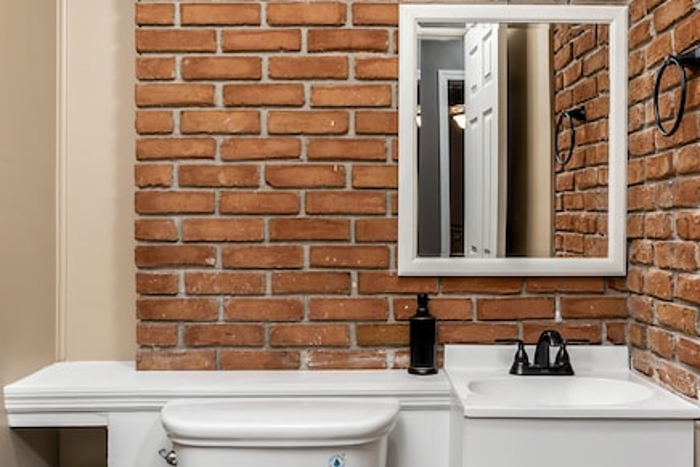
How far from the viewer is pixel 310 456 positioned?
1.51 meters

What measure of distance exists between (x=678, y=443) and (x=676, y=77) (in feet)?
2.55

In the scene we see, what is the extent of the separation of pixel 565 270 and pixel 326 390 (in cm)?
69

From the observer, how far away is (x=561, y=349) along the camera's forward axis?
1.78 m

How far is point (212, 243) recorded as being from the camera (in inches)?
75.5

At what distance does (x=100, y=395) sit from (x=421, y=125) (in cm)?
101

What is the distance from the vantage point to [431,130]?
1877 mm

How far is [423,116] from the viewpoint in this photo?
1880 mm

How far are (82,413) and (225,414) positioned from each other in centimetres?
39

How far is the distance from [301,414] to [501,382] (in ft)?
1.65

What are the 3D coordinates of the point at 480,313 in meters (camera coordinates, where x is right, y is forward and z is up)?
(0.35, 1.90, -0.21)

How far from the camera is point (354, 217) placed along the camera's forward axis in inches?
75.1

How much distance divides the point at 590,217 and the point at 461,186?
0.35 m

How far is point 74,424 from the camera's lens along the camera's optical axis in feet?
5.70

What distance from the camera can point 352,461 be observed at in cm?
151

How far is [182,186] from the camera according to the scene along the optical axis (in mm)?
1916

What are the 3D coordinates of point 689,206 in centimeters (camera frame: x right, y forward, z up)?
(71, 147, 6)

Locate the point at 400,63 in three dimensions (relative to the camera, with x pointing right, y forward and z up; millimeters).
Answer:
(132, 1883, 442)
